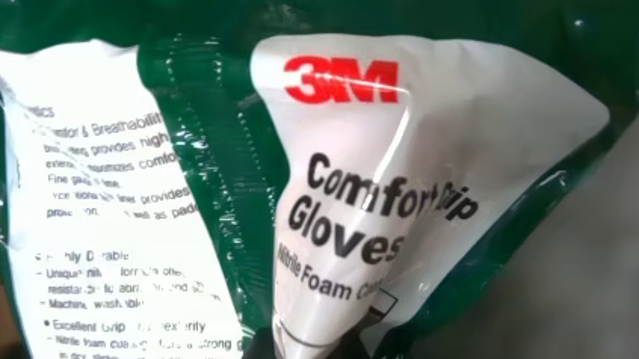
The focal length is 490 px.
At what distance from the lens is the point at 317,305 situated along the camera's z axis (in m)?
0.074

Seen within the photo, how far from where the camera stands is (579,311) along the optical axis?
19.4cm

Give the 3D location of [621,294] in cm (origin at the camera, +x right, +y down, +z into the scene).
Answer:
(11.6, 4.4, 19.0)

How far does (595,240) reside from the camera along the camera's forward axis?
0.191 m

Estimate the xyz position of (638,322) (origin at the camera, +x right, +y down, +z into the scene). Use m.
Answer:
(0.122, 0.055, 0.189)

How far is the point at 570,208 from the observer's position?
0.193m

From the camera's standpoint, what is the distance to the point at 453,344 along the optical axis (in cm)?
20.4

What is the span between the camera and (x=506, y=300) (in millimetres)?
199

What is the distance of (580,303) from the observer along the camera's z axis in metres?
0.194

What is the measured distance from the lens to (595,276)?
0.192 meters

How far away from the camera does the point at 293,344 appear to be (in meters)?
0.074

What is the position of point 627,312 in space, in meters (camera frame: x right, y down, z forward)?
(0.118, 0.051, 0.190)
